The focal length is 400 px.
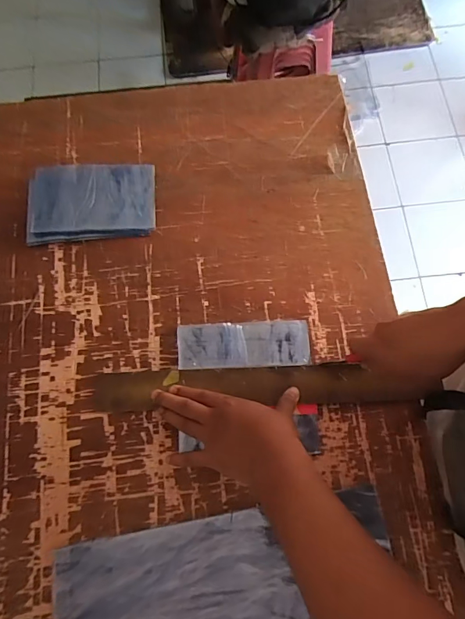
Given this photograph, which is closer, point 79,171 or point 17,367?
point 17,367

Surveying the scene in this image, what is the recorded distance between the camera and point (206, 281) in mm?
548

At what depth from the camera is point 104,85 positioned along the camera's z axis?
2006 mm

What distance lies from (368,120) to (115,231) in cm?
156.6

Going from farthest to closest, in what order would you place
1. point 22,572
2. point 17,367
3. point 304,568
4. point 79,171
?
point 79,171, point 17,367, point 22,572, point 304,568

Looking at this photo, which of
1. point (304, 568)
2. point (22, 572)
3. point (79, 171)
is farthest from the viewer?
point (79, 171)

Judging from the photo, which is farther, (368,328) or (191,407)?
(368,328)

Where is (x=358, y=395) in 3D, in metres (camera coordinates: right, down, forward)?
(0.158, 0.108, 0.497)

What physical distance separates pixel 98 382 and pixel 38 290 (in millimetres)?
156

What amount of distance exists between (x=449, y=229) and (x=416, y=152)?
37.3cm

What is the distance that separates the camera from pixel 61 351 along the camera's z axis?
20.42 inches

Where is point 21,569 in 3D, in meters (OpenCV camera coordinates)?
(-0.237, 0.293, 0.447)

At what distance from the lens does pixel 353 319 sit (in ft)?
1.767

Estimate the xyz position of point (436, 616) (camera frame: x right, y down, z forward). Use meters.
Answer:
(0.114, 0.172, 0.222)

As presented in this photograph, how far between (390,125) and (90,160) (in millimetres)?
1584

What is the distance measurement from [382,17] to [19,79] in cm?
179.0

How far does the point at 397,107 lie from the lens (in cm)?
178.6

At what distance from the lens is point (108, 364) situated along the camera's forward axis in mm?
513

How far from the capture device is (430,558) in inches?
18.11

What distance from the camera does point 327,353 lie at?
0.523 m

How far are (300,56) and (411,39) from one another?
101.9 centimetres

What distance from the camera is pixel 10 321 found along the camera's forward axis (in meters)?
0.529

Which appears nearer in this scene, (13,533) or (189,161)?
(13,533)
